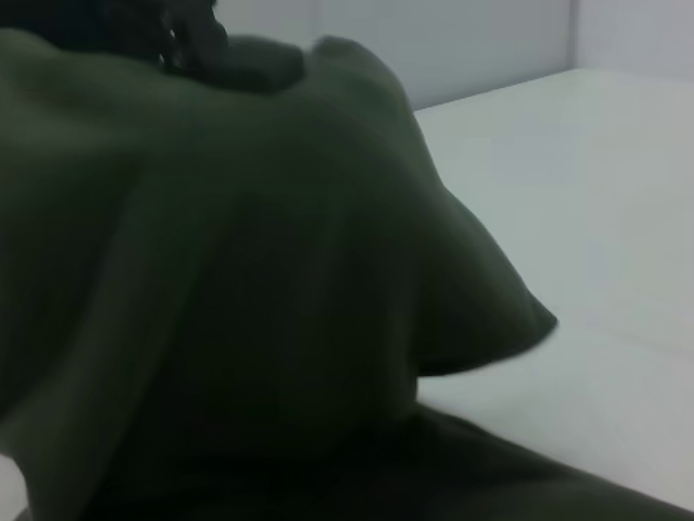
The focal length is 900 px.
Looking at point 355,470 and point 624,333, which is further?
point 624,333

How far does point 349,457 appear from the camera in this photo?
39.2 centimetres

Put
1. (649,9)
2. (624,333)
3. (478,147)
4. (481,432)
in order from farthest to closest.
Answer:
(649,9) → (478,147) → (624,333) → (481,432)

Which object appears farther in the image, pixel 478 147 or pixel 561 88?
pixel 561 88

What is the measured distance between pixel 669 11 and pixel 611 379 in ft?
2.478

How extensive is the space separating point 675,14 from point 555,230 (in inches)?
21.31

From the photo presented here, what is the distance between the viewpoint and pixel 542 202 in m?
0.727

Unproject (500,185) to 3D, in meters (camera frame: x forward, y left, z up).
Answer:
(0.779, -0.131, 0.064)

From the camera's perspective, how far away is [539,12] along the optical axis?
1.148 metres

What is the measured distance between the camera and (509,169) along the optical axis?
2.692ft

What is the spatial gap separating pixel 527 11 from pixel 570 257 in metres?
0.608

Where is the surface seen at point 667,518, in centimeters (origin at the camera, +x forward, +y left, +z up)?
(34.9, -12.0, -9.7)

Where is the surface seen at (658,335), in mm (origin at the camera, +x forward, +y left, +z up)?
(502, -169, -41)

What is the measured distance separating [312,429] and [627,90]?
2.751 ft

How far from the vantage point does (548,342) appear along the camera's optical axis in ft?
1.641

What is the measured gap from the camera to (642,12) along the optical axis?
1109mm

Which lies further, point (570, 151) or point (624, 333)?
point (570, 151)

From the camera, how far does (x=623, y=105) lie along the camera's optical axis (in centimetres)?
101.7

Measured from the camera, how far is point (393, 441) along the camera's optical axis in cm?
40.3

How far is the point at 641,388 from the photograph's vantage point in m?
0.450

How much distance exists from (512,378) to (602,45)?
2.659 feet

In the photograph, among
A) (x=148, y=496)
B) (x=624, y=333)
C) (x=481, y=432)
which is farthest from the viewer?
(x=624, y=333)

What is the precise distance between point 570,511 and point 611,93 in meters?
0.808
